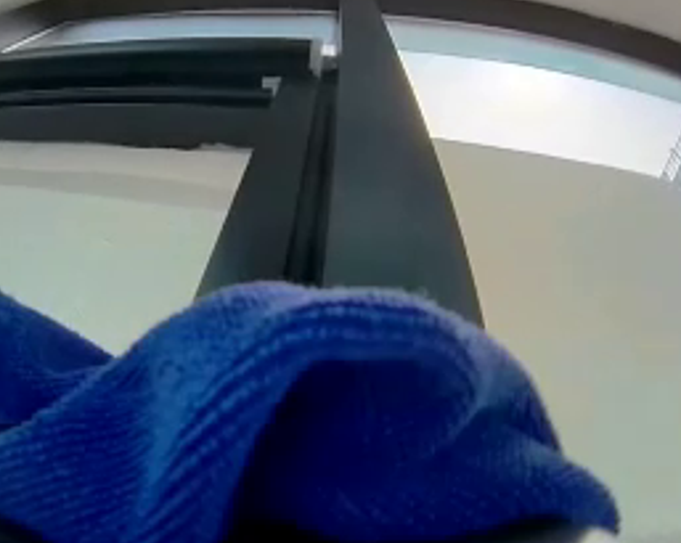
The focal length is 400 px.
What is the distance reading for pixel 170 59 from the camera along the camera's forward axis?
0.325m

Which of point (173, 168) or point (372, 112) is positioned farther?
point (173, 168)

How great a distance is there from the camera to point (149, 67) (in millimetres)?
325

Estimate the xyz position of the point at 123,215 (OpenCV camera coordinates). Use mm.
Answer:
(-186, -48, 309)

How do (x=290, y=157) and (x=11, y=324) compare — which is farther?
(x=290, y=157)

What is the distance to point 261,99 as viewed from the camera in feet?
1.100

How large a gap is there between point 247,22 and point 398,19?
42.3 centimetres

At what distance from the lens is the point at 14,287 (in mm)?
236

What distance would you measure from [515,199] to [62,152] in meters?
0.489

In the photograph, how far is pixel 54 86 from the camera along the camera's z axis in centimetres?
32.1

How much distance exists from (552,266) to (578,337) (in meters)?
0.070

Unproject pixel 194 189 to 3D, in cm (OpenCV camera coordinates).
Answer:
(-13.2, -7.7, 34.8)

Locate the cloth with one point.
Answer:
[266,427]

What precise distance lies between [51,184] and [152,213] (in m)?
0.135

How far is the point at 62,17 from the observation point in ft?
3.105

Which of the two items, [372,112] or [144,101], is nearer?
[372,112]

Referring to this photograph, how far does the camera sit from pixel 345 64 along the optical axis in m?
0.347

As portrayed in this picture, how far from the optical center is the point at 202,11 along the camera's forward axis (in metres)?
1.035
